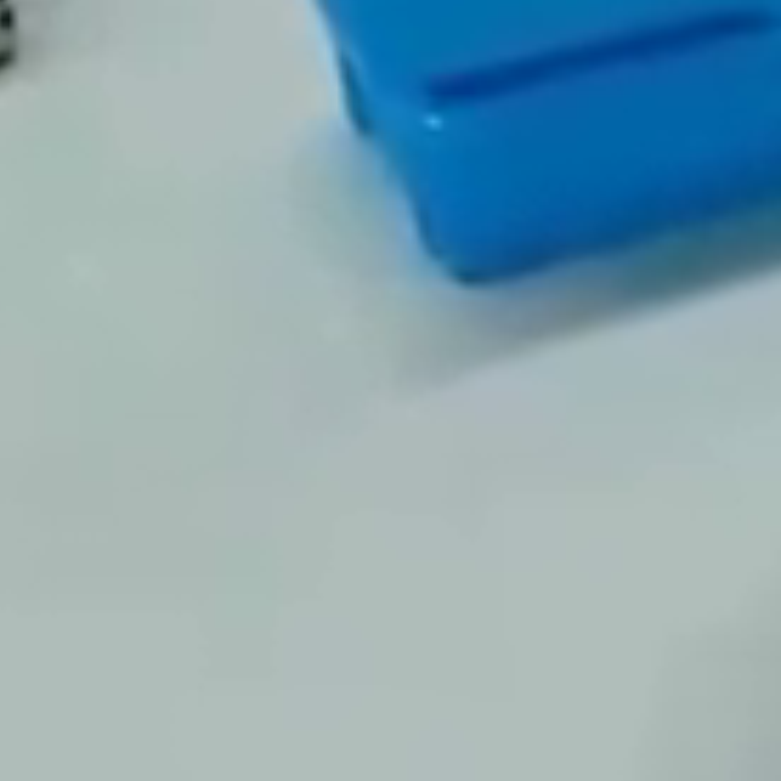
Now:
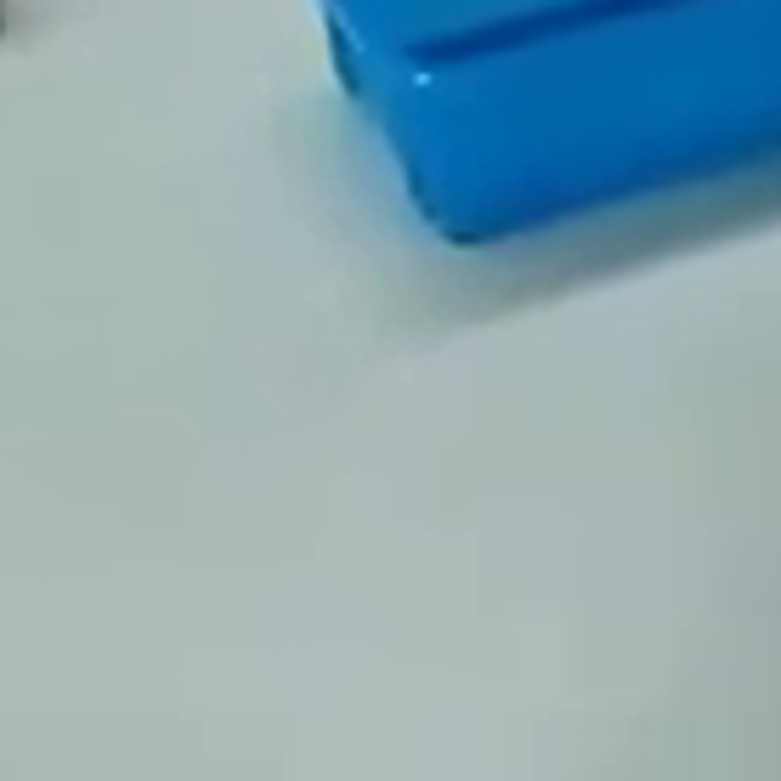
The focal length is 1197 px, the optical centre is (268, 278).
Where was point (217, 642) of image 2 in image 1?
[224, 675]
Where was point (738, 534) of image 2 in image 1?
[742, 576]
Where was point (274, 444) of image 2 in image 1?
[282, 479]
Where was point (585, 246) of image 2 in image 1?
[594, 287]
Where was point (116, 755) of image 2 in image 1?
out of view
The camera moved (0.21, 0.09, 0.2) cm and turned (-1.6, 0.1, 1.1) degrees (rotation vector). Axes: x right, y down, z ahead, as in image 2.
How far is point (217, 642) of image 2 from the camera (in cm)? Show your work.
Match in image 1: (224, 675)
Lens distortion: too large to triangulate
Depth by eye ≈ 23.0 cm
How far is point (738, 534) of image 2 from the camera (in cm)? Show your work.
Match in image 1: (742, 576)
Lens distortion: too large to triangulate
Depth by eye ≈ 22.3 cm
